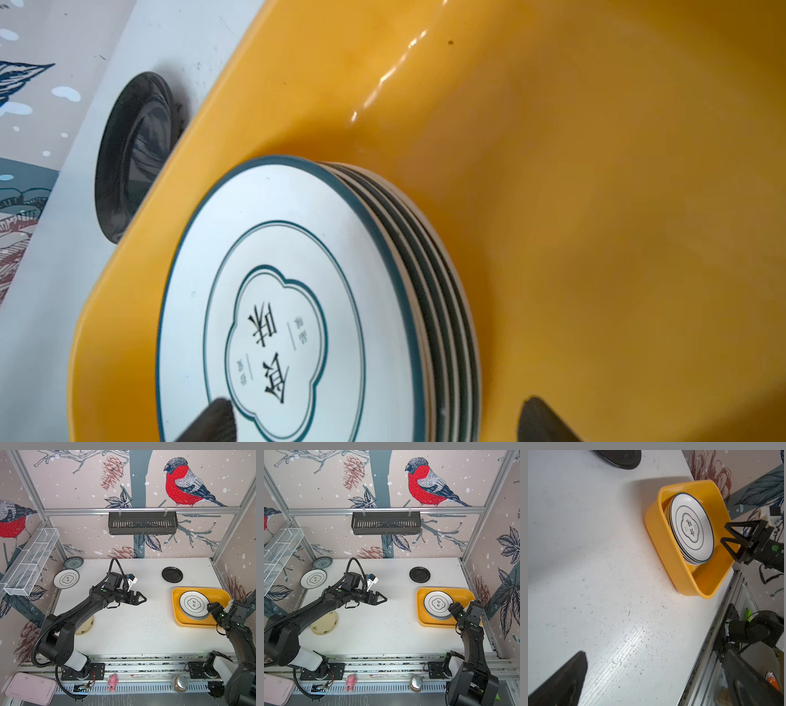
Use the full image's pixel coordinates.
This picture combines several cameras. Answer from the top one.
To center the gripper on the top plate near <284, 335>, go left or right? Left
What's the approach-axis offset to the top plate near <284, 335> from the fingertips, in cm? 7.1 cm
